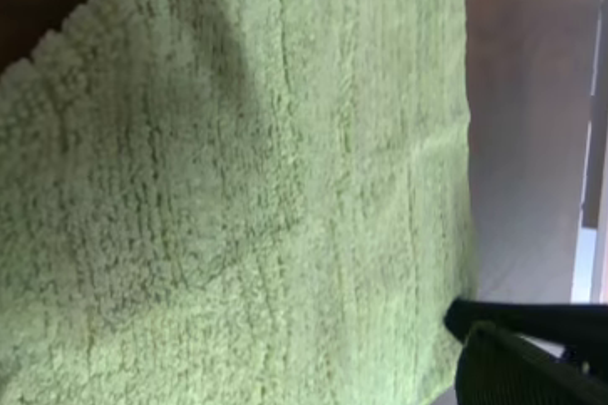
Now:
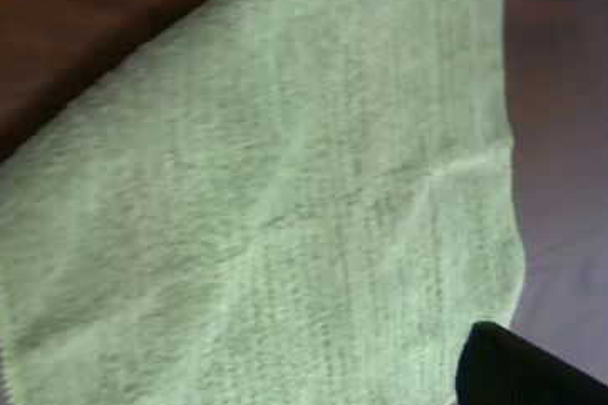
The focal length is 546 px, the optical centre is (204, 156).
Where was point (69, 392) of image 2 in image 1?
out of view
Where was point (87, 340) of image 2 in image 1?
out of view
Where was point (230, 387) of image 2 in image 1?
out of view
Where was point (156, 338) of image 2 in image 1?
out of view
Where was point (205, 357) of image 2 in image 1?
out of view
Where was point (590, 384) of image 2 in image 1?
on the gripper
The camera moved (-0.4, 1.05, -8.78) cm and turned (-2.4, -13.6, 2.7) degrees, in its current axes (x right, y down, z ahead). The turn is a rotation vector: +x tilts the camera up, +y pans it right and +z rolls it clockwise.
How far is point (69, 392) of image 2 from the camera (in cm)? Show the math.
In image 1: out of view, so can't triangulate
Estimated depth ~ 18.1 cm
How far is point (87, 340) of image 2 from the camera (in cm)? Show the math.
In image 1: out of view, so can't triangulate
Estimated depth ~ 18.2 cm
